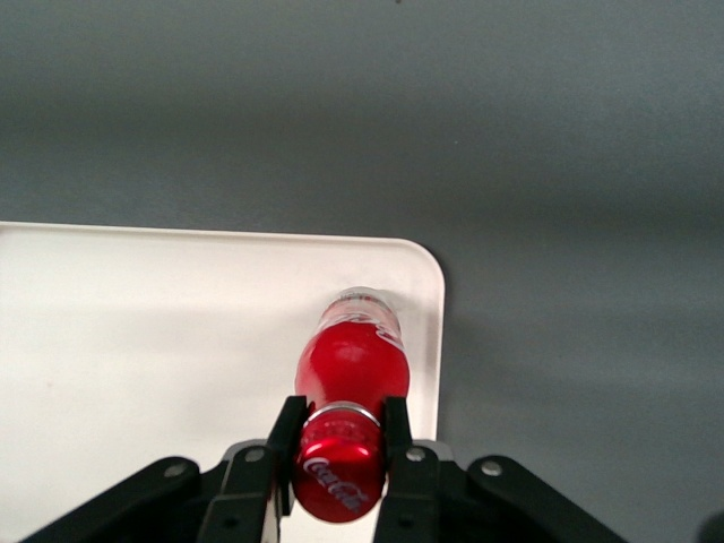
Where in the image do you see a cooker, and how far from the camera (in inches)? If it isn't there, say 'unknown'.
unknown
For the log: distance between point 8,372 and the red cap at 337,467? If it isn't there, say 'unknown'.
Approximately 14.1 inches
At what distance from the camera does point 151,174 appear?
Approximately 13.1 inches
